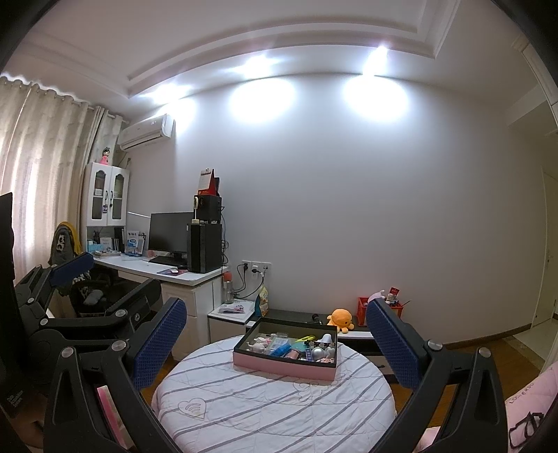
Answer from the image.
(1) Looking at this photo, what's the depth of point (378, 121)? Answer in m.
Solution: 1.474 m
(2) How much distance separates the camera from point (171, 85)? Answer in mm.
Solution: 1653 mm
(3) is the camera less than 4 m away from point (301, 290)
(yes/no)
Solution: yes
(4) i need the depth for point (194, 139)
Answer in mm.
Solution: 1876 mm
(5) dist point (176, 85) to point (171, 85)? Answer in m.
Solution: 0.060 m
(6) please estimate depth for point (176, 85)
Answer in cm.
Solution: 167.3 cm
